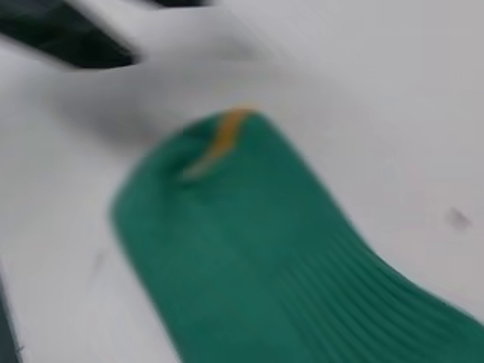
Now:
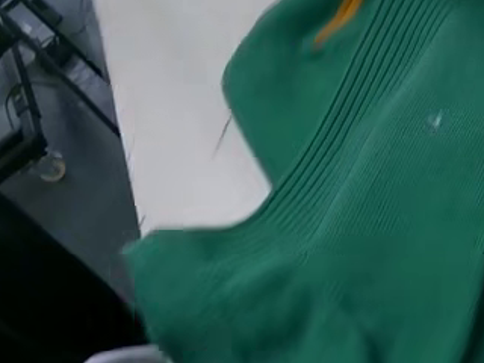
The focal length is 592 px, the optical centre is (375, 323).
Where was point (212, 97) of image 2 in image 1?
[96, 229]
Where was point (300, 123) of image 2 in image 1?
[176, 252]
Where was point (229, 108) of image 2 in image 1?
[112, 239]
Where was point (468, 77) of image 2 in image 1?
[311, 215]
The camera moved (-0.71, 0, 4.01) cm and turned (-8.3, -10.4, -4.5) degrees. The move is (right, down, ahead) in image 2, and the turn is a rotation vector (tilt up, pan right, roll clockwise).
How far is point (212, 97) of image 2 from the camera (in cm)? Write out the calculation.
Match in image 1: (96, 229)
Lens distortion: small
Without the rotation = (96, 229) rotated by (8.3, 10.4, 4.5) degrees = (222, 130)
Disparity in y = 130 - 97 = 33 px
Pixels from centre = 130 - 323 = -193 px
Depth = (focal length * move down - pixels from centre * move ahead) / disparity = (592 * 0 - (-193) * 4.01) / 33 = (0 - (-773.93)) / 33 = 773.93 / 33 = 23.5 cm
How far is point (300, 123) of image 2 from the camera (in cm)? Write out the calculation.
Match in image 1: (176, 252)
Lens distortion: small
Without the rotation = (176, 252) rotated by (8.3, 10.4, 4.5) degrees = (295, 156)
Disparity in y = 156 - 123 = 33 px
Pixels from centre = 156 - 323 = -167 px
Depth = (focal length * move down - pixels from centre * move ahead) / disparity = (592 * 0 - (-167) * 4.01) / 33 = (0 - (-669.67)) / 33 = 669.67 / 33 = 20.3 cm
